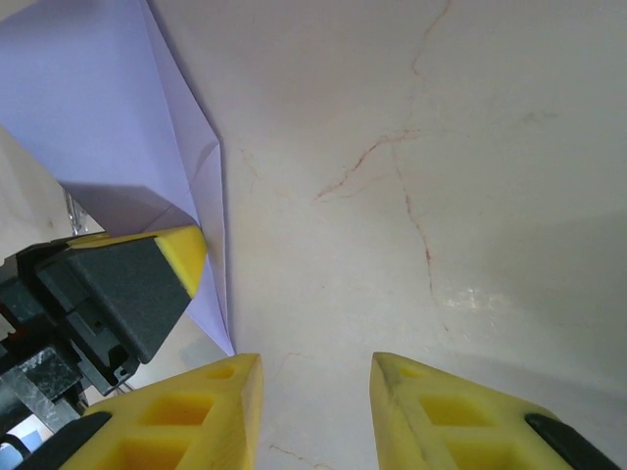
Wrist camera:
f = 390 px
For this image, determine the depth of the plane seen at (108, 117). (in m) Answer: 0.191 meters
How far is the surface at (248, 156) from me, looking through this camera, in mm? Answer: 158 millimeters
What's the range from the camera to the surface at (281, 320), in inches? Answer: 7.2 inches
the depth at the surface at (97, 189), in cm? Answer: 19.3 centimeters
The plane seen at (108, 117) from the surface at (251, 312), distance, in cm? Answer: 12.3 centimeters
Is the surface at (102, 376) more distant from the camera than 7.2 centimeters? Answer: yes
